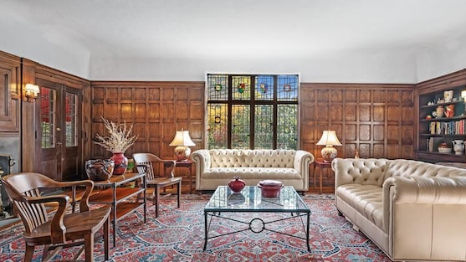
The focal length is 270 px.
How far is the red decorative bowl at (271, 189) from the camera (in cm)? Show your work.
Edge pixels: (257, 185), (283, 185)
Actual size ≈ 30.4 cm
Size in the image = 283 - 257 = 26 px
Depth = focal length * actual size / size in the image = 270 * 30.4 / 26 = 315.7 cm
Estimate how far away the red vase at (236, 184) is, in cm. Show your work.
Edge pixels: (231, 190), (242, 179)
Actual size ≈ 19.5 cm
Size in the image = sqrt((242 - 231)^2 + (190 - 179)^2) = 16 px
Depth = focal length * actual size / size in the image = 270 * 19.5 / 16 = 329.1 cm
